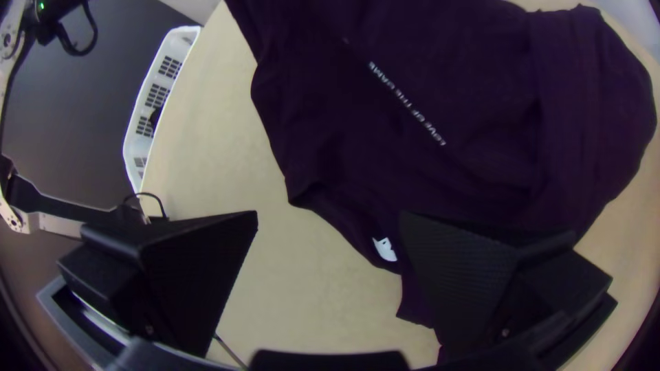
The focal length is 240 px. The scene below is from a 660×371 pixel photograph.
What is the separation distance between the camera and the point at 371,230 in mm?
217

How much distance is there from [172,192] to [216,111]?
8.24 inches

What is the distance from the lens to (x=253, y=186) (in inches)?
11.96

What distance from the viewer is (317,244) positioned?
0.811 ft

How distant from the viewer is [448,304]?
2.52 inches

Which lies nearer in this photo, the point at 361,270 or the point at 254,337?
the point at 361,270

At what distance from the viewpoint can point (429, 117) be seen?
198 mm

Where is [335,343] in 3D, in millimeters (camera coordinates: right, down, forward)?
(6, 218, 214)

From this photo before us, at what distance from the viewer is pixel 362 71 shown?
0.797 feet

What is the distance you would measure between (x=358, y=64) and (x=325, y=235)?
190 millimetres

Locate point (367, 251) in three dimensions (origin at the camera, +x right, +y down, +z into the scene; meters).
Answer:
(0.035, 0.090, 0.212)

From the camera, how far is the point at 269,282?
268mm

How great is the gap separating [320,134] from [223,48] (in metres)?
0.330

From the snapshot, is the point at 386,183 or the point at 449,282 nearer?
the point at 449,282

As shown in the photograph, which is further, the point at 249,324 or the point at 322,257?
the point at 249,324

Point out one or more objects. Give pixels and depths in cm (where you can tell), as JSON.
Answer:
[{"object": "white label", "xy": [384, 249], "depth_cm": 20.9}, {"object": "shirt", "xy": [467, 82]}]

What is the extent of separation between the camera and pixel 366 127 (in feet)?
0.735

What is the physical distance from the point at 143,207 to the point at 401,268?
2.221 ft
